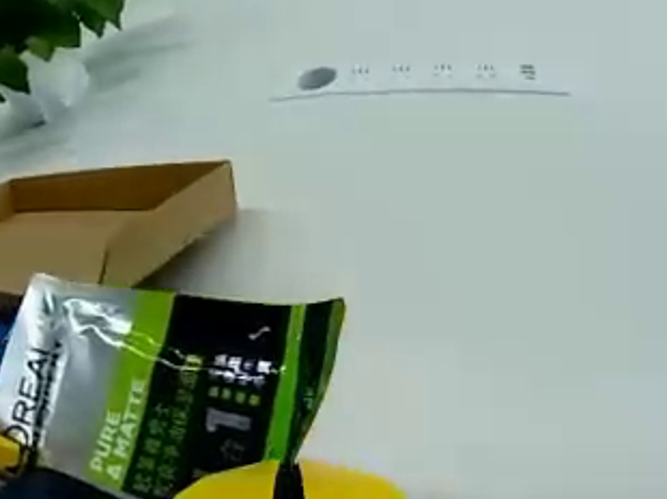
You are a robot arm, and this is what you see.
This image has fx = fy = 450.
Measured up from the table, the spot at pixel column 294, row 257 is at 0.0 cm.
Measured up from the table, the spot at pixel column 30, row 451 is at 11.1 cm.
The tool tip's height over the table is 10.6 cm.
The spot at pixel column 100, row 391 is 11.3 cm above the table.
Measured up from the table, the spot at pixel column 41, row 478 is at 11.0 cm.
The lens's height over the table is 23.8 cm.
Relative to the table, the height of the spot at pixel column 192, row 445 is 10.8 cm.
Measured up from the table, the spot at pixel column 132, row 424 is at 11.0 cm.
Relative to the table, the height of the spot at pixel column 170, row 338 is 11.5 cm.
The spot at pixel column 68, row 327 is 12.1 cm above the table.
